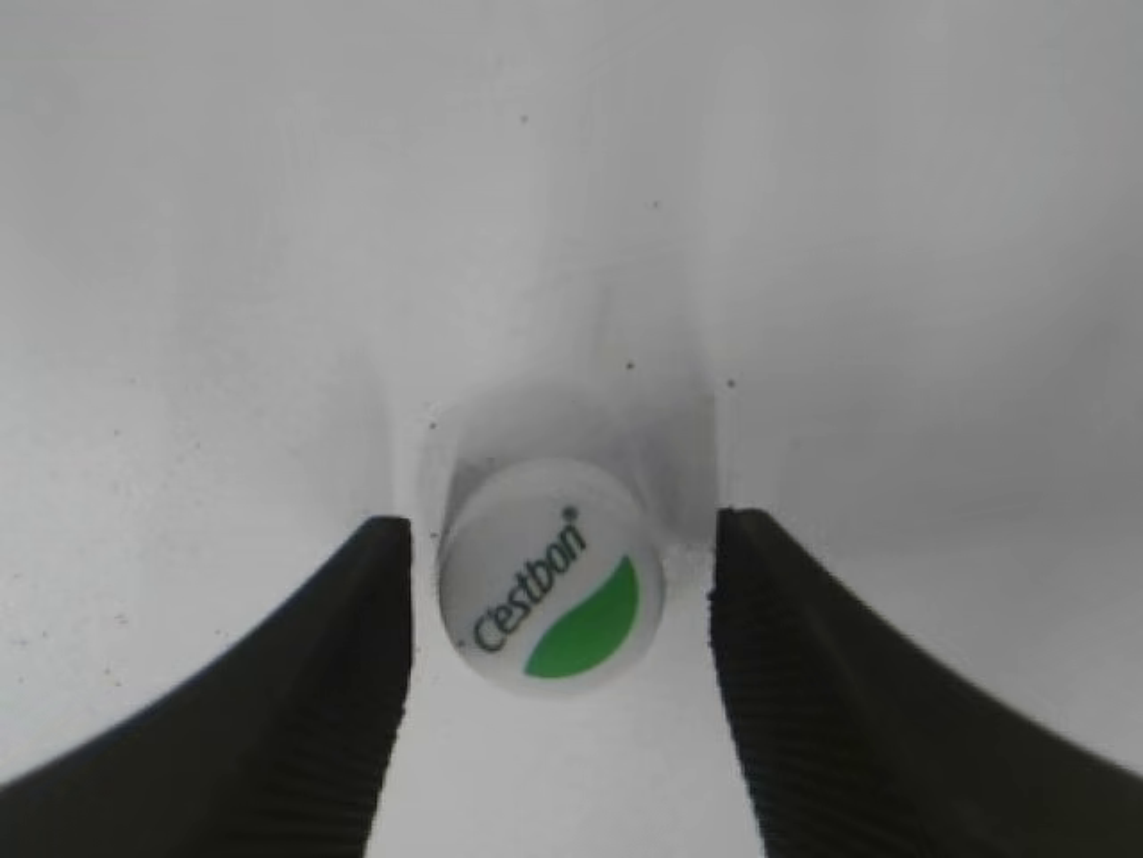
Width of the cap please. 0.029 m
what depth is the cap at 0.110 m
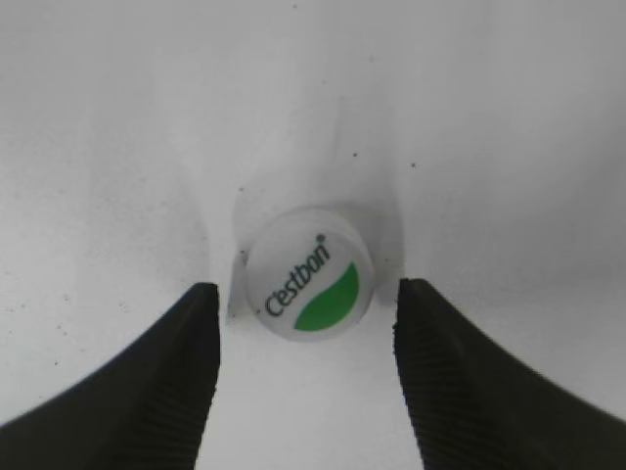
Width of the white cap please. 0.029 m
what depth is the white cap at 0.106 m
